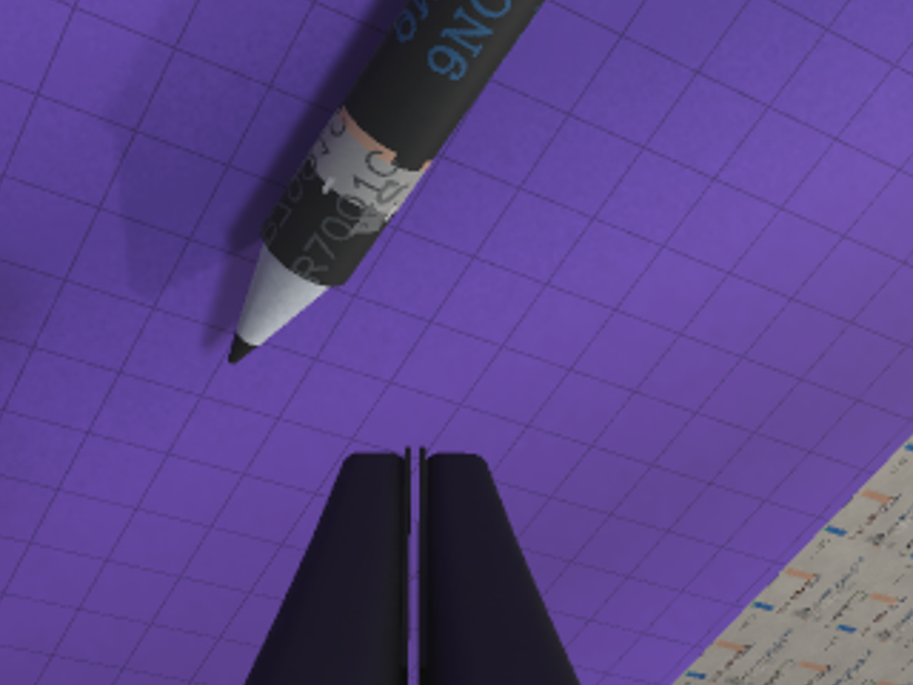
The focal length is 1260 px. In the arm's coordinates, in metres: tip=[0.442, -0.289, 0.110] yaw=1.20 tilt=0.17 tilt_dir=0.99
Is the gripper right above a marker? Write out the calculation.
Marker: pixel (435, 61)
Where the gripper would land: (317, 28)
Offset right in the picture ~ 0.018 m
Offset up in the picture ~ 0.001 m
Picture right, in the arm's axes = (cos(yaw), sin(yaw)) = (cos(1.20), sin(1.20)) = (0.362, 0.932)
Picture up, in the arm's axes = (-sin(yaw), cos(yaw)) = (-0.932, 0.362)
Move = offset right * picture right + offset up * picture up = 0.018 * (0.362, 0.932) + 0.001 * (-0.932, 0.362) = (0.006, 0.017) m
New position = tip + move = (0.442, -0.289) + (0.006, 0.017) = (0.448, -0.272) m
Distance to move = sqrt(0.006**2 + 0.017**2) = 0.018 m
Lined up (within 0.02 m)? 0.018 < 0.02, so yes
